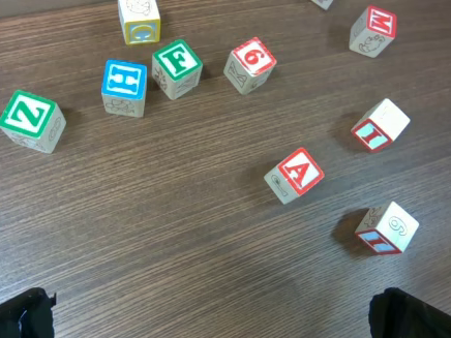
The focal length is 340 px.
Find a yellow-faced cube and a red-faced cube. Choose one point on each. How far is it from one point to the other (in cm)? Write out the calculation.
Yellow-faced cube: pixel (138, 27), depth ≈ 27.1 cm
Red-faced cube: pixel (250, 62), depth ≈ 27.2 cm
Gap across the image ≈ 9.6 cm
Depth gap = 27.2 − 27.1 = 0.1 cm
Straight-line distance = √(gap across the image² + depth gap²) = √(9.6² + 0.1²) = 9.6 cm
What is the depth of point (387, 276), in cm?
28.0
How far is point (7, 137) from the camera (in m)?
0.248
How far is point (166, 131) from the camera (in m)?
0.275
